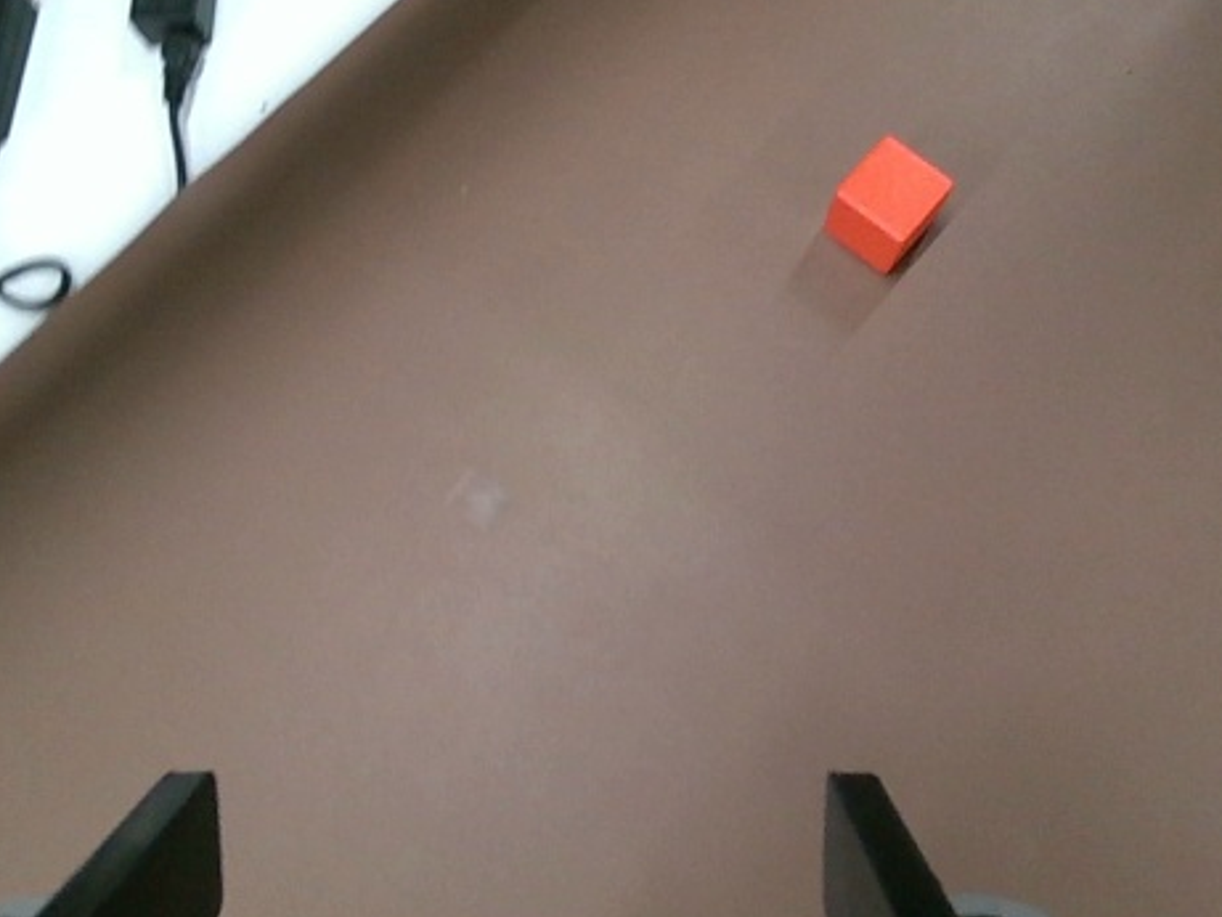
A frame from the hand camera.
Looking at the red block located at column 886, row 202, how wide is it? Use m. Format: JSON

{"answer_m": 0.052}

